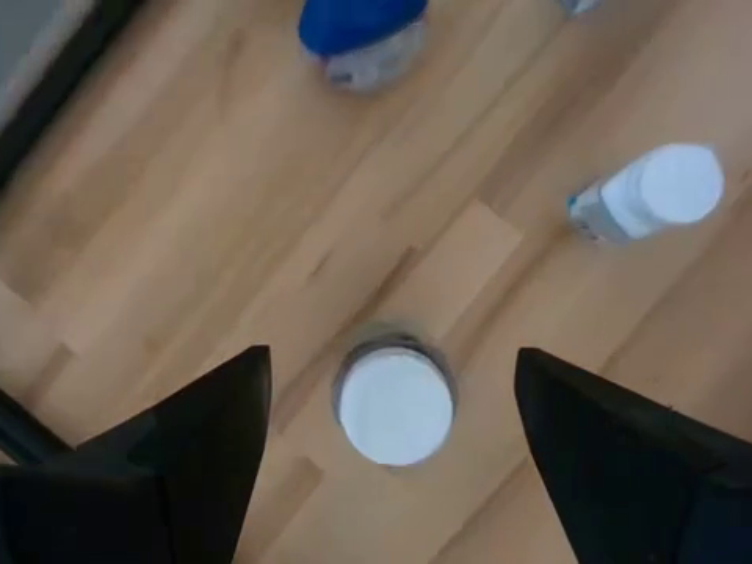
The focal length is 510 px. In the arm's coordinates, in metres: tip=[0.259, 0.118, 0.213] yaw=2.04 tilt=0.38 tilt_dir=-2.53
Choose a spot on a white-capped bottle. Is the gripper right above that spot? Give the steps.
White-capped bottle: at (397, 403)
Where the gripper would land: (393, 325)
Error right in the picture ≈ 0.000 m
Error up in the picture ≈ -0.028 m
Picture right, in the arm's axes = (cos(yaw), sin(yaw)) = (cos(2.04), sin(2.04)) = (-0.452, 0.892)
Picture up, in the arm's axes = (-sin(yaw), cos(yaw)) = (-0.892, -0.452)
Move = error right × picture right + error up × picture up = 0.000 × (-0.452, 0.892) + (-0.028) × (-0.892, -0.452) = (0.025, 0.013) m
Goal = tip + move = (0.259, 0.118) + (0.025, 0.013) = (0.284, 0.131) m
Distance to move = √(0.025² + 0.013²) = 0.028 m
Lined up (within 0.02 m)? 0.028 ≥ 0.02, so no
